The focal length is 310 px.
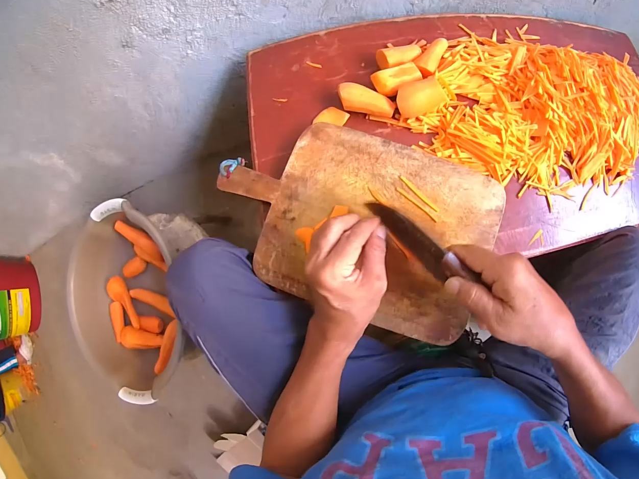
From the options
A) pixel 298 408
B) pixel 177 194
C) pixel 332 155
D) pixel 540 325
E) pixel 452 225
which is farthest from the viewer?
pixel 177 194

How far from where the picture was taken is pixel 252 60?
479 mm

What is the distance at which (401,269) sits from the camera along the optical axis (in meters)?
0.382

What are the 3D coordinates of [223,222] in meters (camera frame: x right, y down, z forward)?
(-0.278, -0.049, 0.875)

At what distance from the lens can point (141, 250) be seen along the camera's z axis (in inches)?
23.73

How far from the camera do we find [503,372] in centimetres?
36.0

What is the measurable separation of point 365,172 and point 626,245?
0.412 metres

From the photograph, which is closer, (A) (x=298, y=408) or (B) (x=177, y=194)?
(A) (x=298, y=408)

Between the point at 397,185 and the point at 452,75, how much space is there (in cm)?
19.7

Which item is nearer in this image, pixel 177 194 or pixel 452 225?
pixel 452 225

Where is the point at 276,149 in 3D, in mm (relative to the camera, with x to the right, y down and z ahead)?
(-69, -135, 459)

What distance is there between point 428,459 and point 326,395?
0.473 ft

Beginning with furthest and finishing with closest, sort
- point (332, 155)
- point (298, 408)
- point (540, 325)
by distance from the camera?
point (332, 155), point (298, 408), point (540, 325)

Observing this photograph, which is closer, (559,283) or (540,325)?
(540,325)

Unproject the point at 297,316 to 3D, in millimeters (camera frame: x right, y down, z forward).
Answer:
(-30, 98, 397)

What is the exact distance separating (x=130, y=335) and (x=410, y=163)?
2.186 ft

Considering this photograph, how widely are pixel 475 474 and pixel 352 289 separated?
0.212 meters

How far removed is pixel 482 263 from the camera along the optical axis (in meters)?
0.256

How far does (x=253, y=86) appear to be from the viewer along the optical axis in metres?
0.473

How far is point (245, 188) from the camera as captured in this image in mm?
430

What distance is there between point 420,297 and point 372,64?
364 millimetres

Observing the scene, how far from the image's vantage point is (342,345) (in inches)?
13.06

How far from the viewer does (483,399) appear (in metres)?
0.279
